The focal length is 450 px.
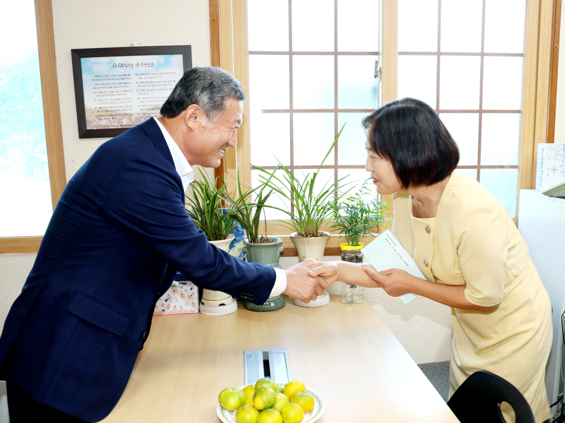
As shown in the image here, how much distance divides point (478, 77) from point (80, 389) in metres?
2.63

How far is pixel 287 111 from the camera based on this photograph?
2.63 meters

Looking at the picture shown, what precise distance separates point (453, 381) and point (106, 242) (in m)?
1.35

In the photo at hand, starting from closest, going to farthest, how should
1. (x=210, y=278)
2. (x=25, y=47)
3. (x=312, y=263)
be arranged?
(x=210, y=278)
(x=312, y=263)
(x=25, y=47)

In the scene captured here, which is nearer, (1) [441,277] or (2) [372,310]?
(1) [441,277]

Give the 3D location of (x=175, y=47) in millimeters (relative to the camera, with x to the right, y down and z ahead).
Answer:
(-561, -866, 2354)

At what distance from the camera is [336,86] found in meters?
2.62

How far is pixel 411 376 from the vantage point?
135 centimetres

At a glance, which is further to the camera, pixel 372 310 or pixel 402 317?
pixel 402 317

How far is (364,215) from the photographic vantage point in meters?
2.15

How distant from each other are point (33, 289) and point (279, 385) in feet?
2.34

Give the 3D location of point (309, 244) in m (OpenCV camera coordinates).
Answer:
(0.13, 0.15, 2.07)

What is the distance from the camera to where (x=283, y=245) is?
8.36 feet

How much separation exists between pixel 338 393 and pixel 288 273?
0.53 metres

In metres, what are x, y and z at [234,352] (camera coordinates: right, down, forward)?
(-0.17, 0.50, 1.57)

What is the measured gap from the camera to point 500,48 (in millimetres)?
2656

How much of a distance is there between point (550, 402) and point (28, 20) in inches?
134

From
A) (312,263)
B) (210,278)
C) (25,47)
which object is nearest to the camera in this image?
(210,278)

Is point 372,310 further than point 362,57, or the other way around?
point 362,57

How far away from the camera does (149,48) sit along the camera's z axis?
235 centimetres

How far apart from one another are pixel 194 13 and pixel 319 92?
81 centimetres

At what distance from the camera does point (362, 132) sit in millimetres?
2668

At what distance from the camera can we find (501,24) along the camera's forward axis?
2.63 meters
